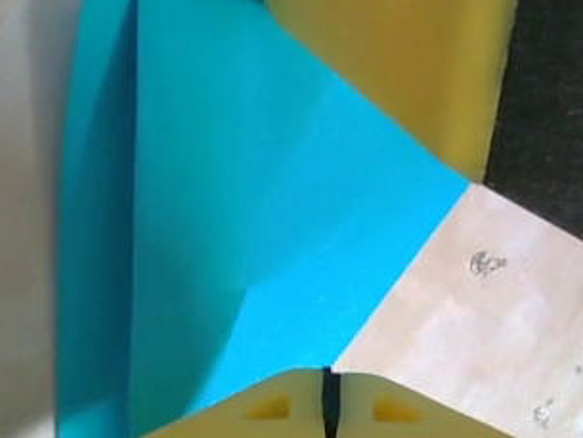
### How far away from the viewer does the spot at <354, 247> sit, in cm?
12.6

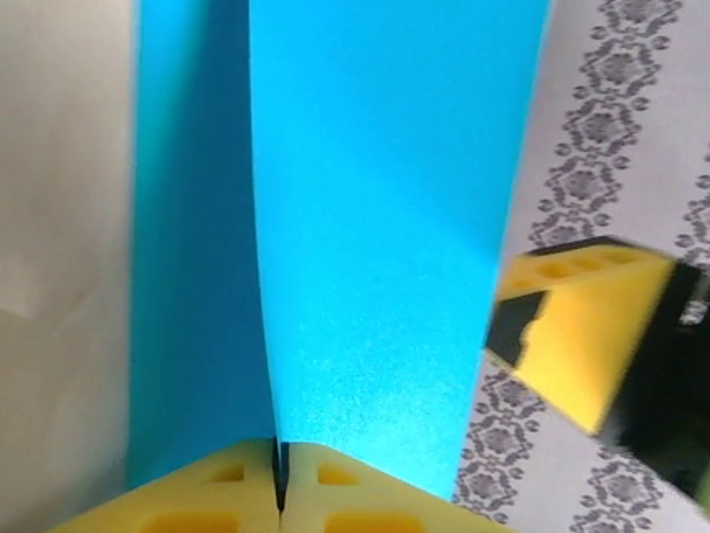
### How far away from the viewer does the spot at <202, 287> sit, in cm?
8.4

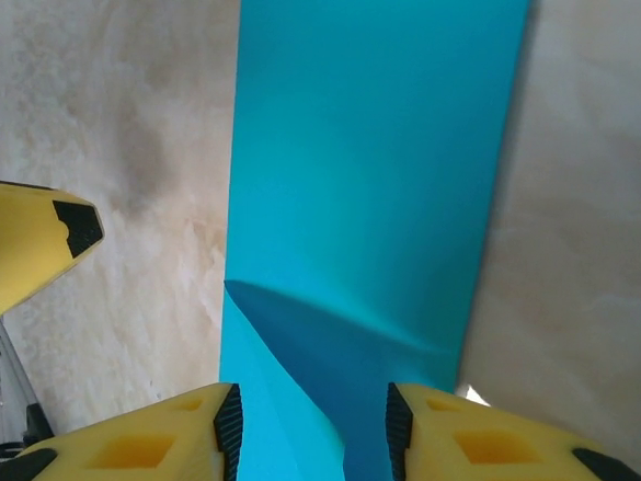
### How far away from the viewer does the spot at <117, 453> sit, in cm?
6.9

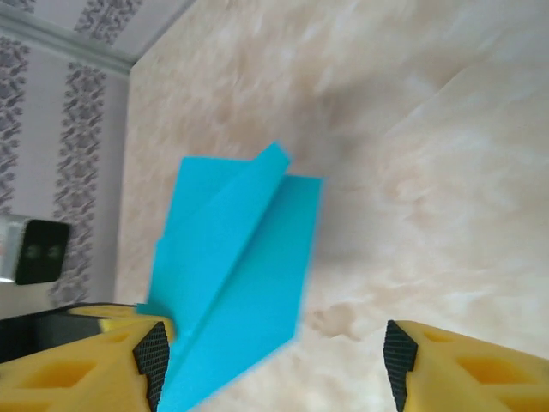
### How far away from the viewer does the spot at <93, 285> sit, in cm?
65.4

